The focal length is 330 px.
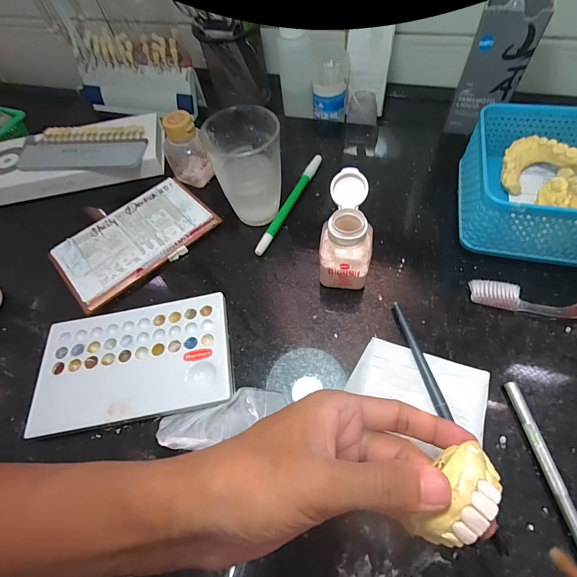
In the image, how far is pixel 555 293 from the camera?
0.888 feet

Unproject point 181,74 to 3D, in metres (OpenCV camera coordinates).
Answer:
(-0.134, -0.268, 0.410)

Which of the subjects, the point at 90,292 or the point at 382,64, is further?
the point at 382,64

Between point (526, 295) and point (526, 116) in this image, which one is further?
point (526, 116)

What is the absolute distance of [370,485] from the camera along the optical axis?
0.141 metres

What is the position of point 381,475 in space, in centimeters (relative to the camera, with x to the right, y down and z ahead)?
(4.1, 8.2, 14.3)

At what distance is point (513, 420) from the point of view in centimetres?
22.6

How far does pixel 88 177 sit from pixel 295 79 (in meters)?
0.271

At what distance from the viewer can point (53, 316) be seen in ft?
1.028

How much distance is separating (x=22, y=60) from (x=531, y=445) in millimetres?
1046

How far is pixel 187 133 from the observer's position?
12.76 inches

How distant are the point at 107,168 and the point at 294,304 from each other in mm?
280

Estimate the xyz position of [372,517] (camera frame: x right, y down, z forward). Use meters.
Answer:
(0.053, 0.145, 0.207)

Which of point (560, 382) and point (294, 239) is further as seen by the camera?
point (294, 239)

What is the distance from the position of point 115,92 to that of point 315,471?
533 millimetres

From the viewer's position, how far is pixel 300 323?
279 mm

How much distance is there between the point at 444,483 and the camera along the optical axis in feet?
0.470

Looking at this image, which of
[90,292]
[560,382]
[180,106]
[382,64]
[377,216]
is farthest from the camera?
[180,106]

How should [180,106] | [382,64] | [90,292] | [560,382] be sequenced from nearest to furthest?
[560,382]
[90,292]
[382,64]
[180,106]

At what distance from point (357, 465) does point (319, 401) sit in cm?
4.0

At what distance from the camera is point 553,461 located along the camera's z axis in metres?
0.208

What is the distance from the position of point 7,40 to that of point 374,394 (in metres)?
0.960

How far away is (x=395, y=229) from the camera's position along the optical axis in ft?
1.053
